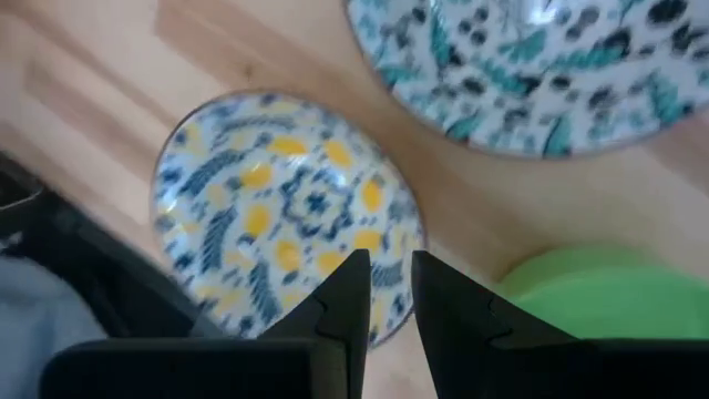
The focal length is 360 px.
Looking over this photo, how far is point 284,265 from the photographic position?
0.648 ft

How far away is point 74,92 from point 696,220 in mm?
337

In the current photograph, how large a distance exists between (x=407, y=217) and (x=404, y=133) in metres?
0.041

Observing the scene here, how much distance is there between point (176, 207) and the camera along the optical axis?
0.190 m

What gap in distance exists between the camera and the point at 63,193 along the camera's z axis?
254 millimetres

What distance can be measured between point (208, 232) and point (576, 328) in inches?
7.15

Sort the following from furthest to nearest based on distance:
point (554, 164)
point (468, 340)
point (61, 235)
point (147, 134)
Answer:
point (61, 235), point (147, 134), point (554, 164), point (468, 340)

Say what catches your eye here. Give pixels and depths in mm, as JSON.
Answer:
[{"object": "teal-patterned bowl", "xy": [532, 67], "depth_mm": 137}, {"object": "yellow-patterned bowl", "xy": [290, 216], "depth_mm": 195}, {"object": "green bowl", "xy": [586, 302], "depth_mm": 141}]

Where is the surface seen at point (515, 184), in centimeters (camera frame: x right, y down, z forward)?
(7.6, -0.9, 16.9)

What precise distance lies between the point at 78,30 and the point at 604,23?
0.264m

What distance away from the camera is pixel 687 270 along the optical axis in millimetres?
161

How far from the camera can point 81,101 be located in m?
0.222

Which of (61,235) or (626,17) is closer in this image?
(626,17)

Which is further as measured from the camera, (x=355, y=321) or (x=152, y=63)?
(x=152, y=63)

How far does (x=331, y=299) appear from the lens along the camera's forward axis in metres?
0.072

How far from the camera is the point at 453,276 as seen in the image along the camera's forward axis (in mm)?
85

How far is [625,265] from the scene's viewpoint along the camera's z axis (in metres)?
0.136

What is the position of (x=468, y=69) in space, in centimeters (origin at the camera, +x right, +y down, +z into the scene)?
(4.3, -5.1, 13.6)
